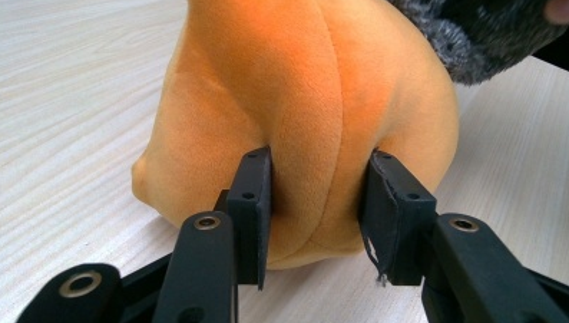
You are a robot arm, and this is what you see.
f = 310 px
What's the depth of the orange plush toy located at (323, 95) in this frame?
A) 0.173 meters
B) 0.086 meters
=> B
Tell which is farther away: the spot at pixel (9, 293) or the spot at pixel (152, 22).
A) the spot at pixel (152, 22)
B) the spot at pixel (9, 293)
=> A
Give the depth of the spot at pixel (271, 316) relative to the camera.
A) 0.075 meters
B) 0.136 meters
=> B
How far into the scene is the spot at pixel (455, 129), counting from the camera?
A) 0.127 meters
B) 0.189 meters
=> A
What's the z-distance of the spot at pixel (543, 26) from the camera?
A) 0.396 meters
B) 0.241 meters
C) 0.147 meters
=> C
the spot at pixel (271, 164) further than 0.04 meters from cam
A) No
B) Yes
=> B
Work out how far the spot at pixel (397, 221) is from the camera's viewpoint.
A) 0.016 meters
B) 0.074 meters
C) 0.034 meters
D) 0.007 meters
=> B
